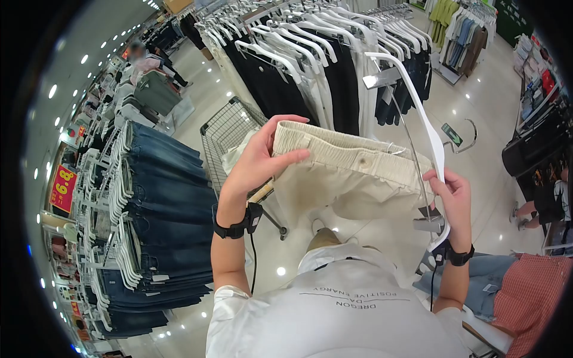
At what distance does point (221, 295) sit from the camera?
28.8 cm

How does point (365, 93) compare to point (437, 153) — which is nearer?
point (437, 153)

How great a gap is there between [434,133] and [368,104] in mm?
523

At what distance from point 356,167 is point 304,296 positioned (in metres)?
0.234

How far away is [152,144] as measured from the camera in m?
1.097

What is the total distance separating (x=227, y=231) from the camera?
0.317m

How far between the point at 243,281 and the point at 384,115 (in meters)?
1.008

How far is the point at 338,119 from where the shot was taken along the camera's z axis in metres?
0.645

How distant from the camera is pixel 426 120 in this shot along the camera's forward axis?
0.762 feet

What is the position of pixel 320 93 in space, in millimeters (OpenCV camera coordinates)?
(47, -272, 484)

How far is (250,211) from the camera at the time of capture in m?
0.364

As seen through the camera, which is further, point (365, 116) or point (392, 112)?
point (392, 112)

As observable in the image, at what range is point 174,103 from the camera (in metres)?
2.034

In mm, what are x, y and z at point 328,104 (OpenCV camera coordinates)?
(72, -254, 523)

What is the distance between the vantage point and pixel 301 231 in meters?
1.511

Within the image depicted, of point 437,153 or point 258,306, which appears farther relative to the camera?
point 258,306

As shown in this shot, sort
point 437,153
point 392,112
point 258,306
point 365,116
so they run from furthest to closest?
point 392,112 > point 365,116 > point 258,306 > point 437,153

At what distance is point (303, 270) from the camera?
55.1cm

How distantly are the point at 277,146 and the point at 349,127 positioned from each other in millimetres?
545

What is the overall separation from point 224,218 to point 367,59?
62.1cm

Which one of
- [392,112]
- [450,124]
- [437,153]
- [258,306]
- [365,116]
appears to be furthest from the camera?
[450,124]

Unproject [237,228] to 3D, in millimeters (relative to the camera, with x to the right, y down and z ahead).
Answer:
(-130, 81, 332)

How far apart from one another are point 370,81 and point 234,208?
0.310 meters
